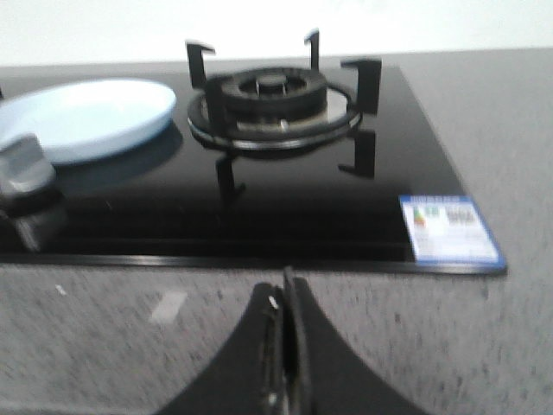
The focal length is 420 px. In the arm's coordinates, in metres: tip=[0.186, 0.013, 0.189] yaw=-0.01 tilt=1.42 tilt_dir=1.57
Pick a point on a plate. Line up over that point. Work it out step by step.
Plate: at (91, 120)
Spot straight below the gripper: below the image
Error right in the image ≈ -0.200 m
Error up in the image ≈ 0.346 m
Image right, in the arm's axes = (cos(yaw), sin(yaw)) = (cos(-0.01), sin(-0.01)) = (1.000, -0.010)
Image up, in the arm's axes = (-sin(yaw), cos(yaw)) = (0.010, 1.000)
Move = error right * image right + error up * image up = -0.200 * (1.000, -0.010) + 0.346 * (0.010, 1.000) = (-0.197, 0.348) m
Target = tip + move = (0.186, 0.013) + (-0.197, 0.348) = (-0.011, 0.361) m
Distance to move = sqrt((-0.197)^2 + 0.348^2) = 0.400 m
Already lined up (within 0.02 m)? 0.400 >= 0.02, so no
